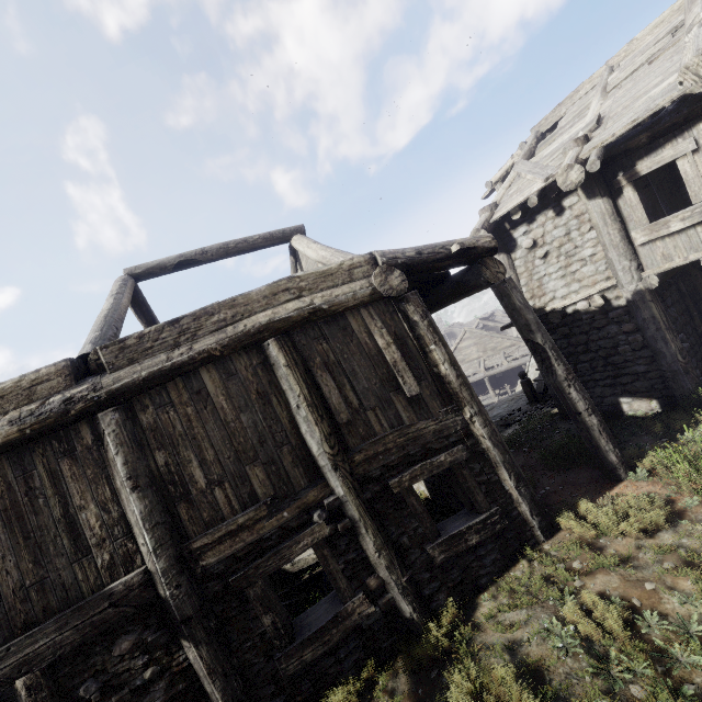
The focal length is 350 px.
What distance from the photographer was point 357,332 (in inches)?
225

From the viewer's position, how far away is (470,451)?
5.75 metres

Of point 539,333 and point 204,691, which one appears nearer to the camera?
point 204,691

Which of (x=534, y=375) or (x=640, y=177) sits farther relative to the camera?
(x=534, y=375)

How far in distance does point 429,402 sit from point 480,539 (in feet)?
7.34

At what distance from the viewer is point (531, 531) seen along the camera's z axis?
575 cm

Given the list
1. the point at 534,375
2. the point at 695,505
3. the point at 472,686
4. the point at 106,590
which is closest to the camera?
the point at 472,686

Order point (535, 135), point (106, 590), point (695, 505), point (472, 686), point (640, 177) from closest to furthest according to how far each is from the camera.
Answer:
point (472, 686)
point (106, 590)
point (695, 505)
point (640, 177)
point (535, 135)

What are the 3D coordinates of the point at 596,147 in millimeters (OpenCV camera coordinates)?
(5077, -4214, 7270)

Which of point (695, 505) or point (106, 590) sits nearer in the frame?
point (106, 590)

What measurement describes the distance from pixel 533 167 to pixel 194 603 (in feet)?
39.0

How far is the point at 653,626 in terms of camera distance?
376 centimetres

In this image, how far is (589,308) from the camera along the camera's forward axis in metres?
8.71

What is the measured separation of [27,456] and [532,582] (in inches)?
276

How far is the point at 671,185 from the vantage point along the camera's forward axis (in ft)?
33.9

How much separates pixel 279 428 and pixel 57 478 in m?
2.78

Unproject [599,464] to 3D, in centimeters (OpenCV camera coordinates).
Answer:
(462, 211, 652)

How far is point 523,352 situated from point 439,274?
24459 mm

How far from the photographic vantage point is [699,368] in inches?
310

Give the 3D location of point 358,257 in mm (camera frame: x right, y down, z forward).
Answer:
(120, -1577, 5902)

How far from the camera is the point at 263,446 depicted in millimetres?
5047

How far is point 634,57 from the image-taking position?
9219mm

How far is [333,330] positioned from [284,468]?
7.25 feet
